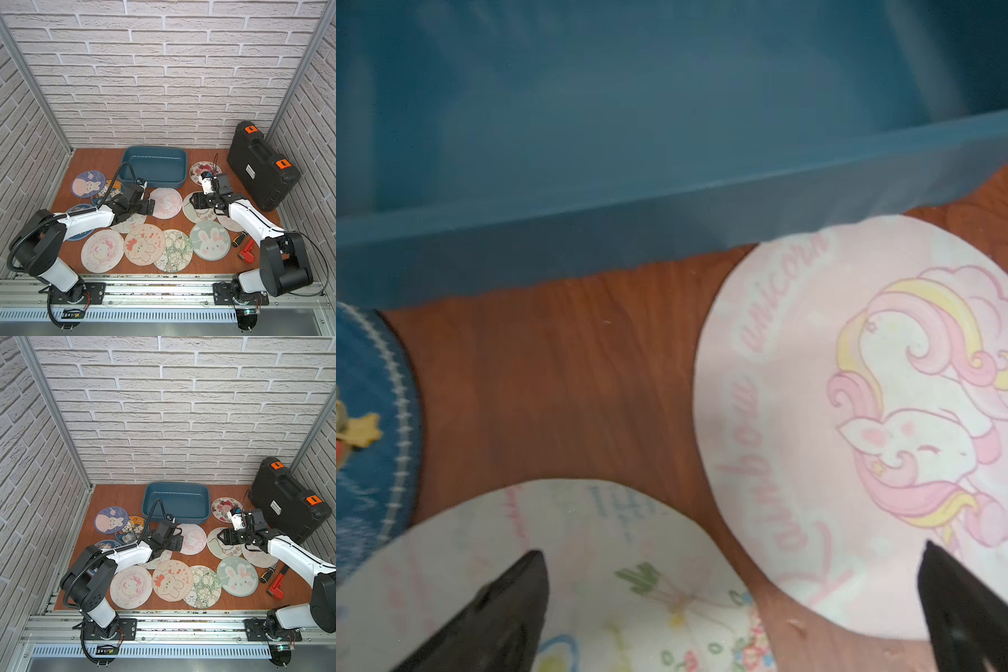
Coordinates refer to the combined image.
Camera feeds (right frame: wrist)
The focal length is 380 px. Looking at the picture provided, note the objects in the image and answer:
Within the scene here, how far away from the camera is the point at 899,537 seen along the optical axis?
14.0cm

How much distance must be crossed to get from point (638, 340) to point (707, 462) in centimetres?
6.0

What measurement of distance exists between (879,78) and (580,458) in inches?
9.93

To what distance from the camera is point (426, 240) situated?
0.128m

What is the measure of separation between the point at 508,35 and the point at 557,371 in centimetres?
19.0

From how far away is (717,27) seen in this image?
0.748ft

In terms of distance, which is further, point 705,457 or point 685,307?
point 685,307

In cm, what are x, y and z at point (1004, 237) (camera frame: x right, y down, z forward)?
(17.7, -5.0, 17.4)

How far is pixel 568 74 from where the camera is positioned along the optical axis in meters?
0.226

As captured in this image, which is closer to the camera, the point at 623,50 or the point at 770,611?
the point at 770,611

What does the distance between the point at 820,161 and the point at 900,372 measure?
0.325 feet

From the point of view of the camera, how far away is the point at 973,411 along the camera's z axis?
150mm

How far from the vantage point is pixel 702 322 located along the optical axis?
0.583 ft

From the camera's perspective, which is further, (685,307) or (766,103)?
(766,103)

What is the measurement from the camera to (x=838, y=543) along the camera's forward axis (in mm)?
143

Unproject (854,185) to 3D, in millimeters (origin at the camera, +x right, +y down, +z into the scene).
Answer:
(70, -54, 136)

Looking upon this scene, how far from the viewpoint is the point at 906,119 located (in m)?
0.198
